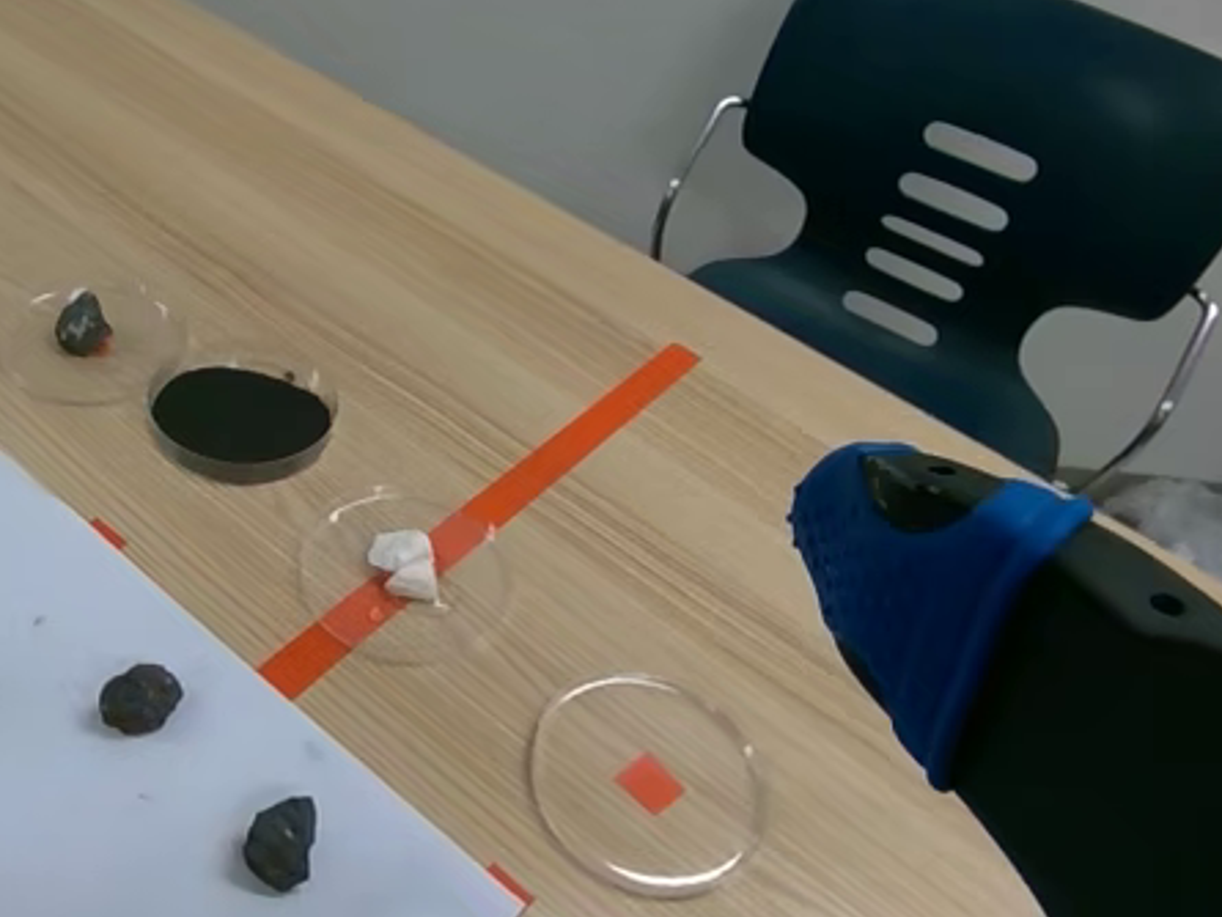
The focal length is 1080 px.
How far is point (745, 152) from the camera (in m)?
1.241
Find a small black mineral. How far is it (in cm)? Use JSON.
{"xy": [281, 833], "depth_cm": 35.5}
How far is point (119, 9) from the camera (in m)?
0.804
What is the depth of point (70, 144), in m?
0.662
